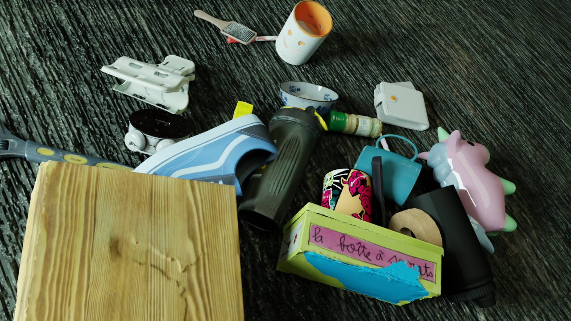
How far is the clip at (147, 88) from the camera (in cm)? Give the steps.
Opposite edges: (100, 68), (188, 101)
Actual size across the line of sight ≈ 15.9 cm
Size in pixels = √((188 - 100)² + (101 - 68)²) = 94 px
Focal length ≈ 410 px
Distance from the camera = focal length · actual size / size in pixels = 410 · 15.9 / 94 = 69.4 cm
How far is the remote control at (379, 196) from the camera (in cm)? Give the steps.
Opposite edges: (377, 156), (379, 225)
Actual size across the line of sight ≈ 11.7 cm
Size in pixels = √((379 - 377)² + (225 - 156)²) = 69 px
Distance from the camera = focal length · actual size / size in pixels = 410 · 11.7 / 69 = 69.5 cm
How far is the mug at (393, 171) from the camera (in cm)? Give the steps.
Opposite edges: (363, 148), (416, 180)
Actual size across the line of sight ≈ 11.1 cm
Size in pixels = √((416 - 363)² + (180 - 148)²) = 62 px
Distance from the camera = focal length · actual size / size in pixels = 410 · 11.1 / 62 = 73.4 cm
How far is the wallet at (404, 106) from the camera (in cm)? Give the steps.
Opposite edges: (374, 106), (425, 106)
Actual size across the line of sight ≈ 10.8 cm
Size in pixels = 425 - 374 = 51 px
Distance from the camera = focal length · actual size / size in pixels = 410 · 10.8 / 51 = 86.8 cm
